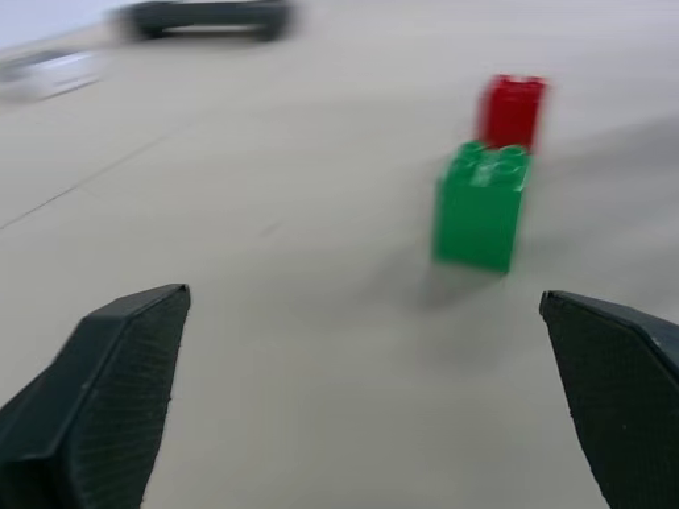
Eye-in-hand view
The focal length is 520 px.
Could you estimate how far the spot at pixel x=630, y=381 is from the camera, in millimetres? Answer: Around 73 millimetres.
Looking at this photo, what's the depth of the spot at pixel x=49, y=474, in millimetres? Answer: Around 55 millimetres.
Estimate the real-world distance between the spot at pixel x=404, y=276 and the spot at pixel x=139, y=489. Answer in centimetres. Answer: Around 15.5 centimetres.
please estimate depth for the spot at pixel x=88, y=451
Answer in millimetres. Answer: Around 60 millimetres.
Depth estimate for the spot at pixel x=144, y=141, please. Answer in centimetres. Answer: Around 35.8 centimetres.
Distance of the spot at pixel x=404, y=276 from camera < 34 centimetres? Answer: Yes.
